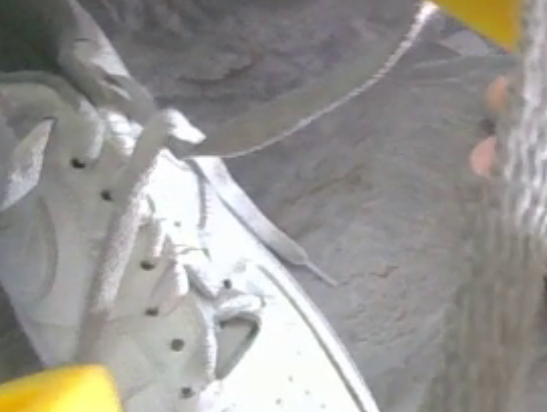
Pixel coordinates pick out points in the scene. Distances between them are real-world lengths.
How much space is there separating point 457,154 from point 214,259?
19.3cm

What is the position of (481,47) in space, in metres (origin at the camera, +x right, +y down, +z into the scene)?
(0.128, -0.097, 0.469)

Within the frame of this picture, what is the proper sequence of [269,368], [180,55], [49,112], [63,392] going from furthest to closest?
[180,55], [269,368], [49,112], [63,392]

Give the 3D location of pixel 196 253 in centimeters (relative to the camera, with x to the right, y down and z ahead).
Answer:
(-2.4, 1.5, 27.0)

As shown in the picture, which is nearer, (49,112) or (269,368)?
(49,112)

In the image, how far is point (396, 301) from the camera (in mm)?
370

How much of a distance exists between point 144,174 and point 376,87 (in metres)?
0.214

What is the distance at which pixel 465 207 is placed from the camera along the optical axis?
0.409m

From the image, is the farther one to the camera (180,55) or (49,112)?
(180,55)

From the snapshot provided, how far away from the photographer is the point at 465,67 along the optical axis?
457 mm

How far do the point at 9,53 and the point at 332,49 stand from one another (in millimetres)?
175

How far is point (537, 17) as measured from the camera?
0.196 ft

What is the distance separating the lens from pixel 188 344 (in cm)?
25.4

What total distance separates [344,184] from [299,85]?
5.8cm

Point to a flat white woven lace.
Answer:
[537,126]

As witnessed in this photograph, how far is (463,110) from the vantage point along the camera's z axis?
440mm

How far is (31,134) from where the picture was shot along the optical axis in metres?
0.235

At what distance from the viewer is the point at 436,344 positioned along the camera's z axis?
36.6cm
